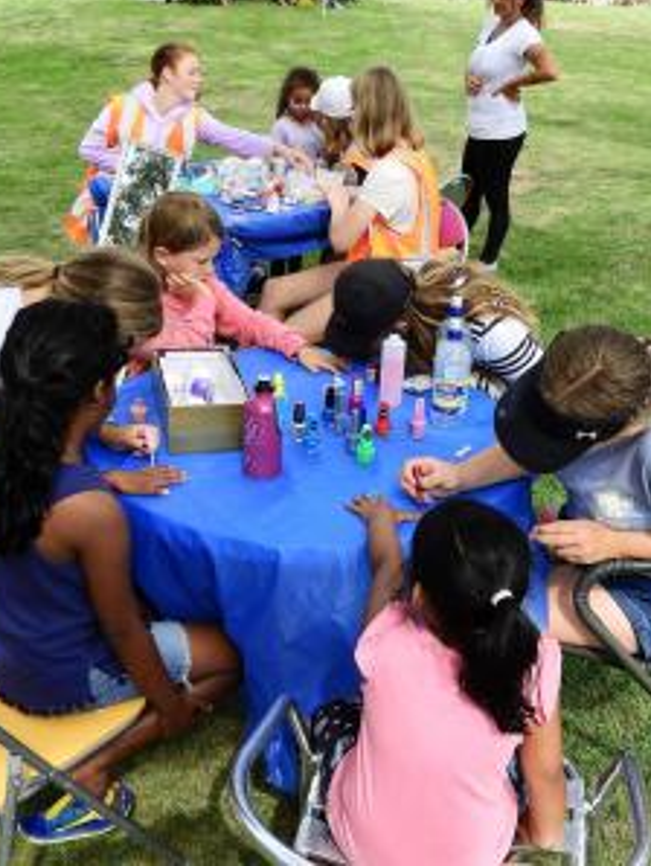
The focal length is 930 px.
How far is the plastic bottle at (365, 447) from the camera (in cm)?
263.3
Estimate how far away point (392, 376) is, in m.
2.912
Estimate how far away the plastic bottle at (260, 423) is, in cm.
250.6
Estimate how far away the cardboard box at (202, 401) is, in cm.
262.8
